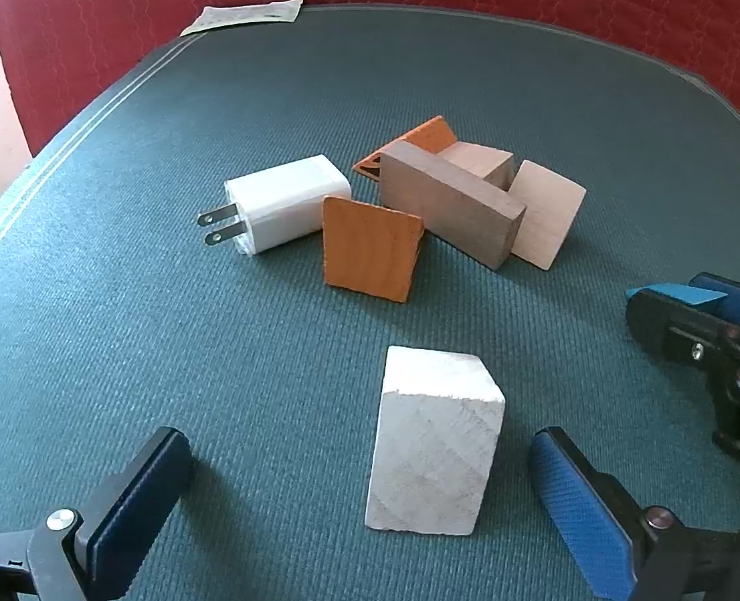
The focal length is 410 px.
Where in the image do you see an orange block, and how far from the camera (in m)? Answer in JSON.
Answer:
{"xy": [373, 256], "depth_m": 0.133}

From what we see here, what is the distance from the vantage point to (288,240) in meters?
0.157

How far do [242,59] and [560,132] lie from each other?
268 millimetres

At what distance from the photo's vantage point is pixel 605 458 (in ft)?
0.355

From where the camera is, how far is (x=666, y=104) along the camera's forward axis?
30.2 cm

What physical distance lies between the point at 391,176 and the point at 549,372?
3.76 inches

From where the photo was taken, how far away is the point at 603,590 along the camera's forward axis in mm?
56

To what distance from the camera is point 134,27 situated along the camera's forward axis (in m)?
0.448

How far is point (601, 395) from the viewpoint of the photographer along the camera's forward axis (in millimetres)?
122

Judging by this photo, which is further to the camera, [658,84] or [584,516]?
[658,84]

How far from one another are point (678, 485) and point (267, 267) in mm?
170

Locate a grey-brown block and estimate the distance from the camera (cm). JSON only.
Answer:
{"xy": [450, 209], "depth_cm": 15.1}

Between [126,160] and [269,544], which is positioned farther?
[126,160]

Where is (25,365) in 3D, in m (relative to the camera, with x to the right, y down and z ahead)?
(-0.141, 0.025, 0.125)

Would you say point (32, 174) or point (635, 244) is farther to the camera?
point (32, 174)

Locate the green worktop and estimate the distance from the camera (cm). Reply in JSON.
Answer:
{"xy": [92, 309], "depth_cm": 14.4}

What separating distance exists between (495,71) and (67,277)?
33.0cm

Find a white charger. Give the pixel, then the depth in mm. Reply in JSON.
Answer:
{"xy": [286, 202], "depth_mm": 145}

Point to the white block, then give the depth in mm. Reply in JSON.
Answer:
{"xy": [435, 443], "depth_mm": 92}

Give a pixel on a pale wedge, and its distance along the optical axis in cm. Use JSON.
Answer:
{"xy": [547, 222], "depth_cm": 15.4}

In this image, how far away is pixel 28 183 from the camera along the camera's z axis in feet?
0.693

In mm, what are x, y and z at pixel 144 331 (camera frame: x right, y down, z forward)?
(-83, 11, 137)

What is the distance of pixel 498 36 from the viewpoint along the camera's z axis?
14.44 inches
